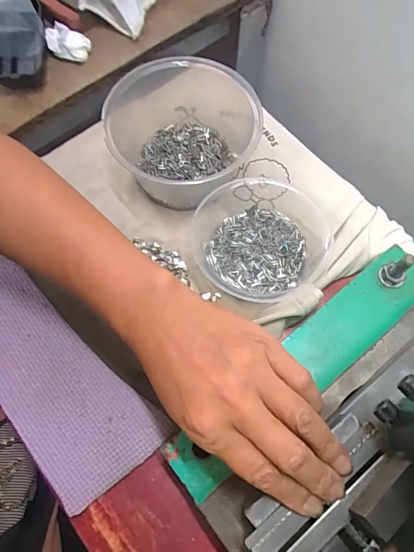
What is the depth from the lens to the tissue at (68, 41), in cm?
42.1
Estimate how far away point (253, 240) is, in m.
0.37
